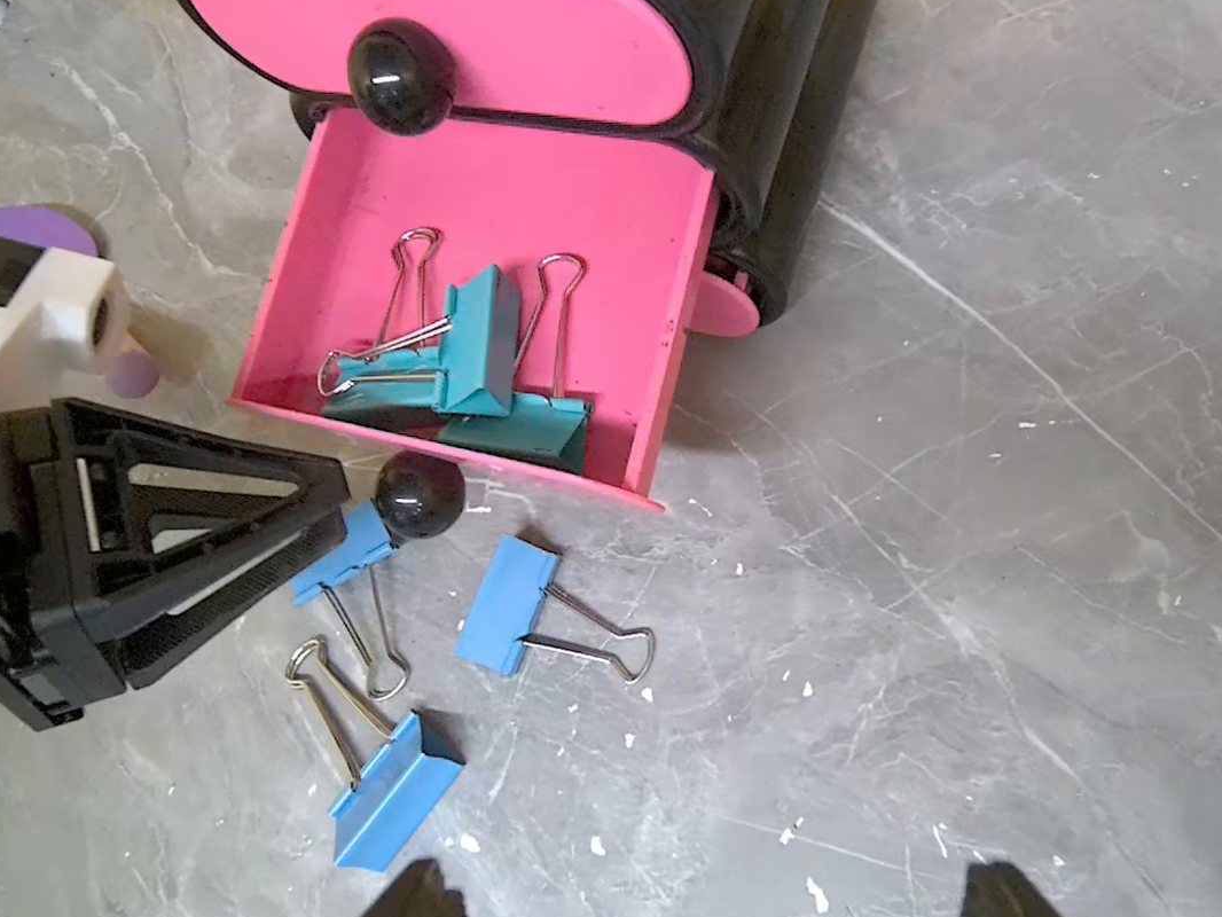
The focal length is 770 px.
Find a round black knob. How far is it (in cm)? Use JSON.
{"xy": [401, 63], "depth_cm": 22.9}
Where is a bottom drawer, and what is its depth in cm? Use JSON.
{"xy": [524, 191], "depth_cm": 31.2}
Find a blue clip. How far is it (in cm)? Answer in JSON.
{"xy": [501, 636], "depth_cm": 32.7}
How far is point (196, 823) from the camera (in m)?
0.34
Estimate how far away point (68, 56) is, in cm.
55.5
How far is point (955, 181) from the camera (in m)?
0.36
